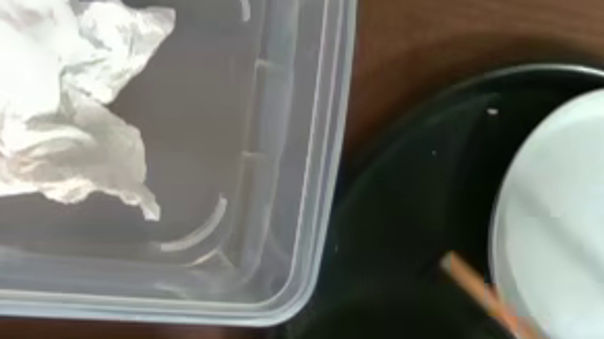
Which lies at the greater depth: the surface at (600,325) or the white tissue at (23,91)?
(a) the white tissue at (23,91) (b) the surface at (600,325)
(b)

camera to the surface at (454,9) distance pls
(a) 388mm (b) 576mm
(a)

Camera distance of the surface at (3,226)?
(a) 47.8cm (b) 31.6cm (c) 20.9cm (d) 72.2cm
(b)

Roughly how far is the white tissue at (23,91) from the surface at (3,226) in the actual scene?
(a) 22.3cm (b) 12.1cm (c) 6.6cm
(c)

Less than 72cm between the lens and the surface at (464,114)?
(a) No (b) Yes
(b)

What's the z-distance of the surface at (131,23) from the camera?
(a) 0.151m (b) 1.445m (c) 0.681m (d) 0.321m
(d)

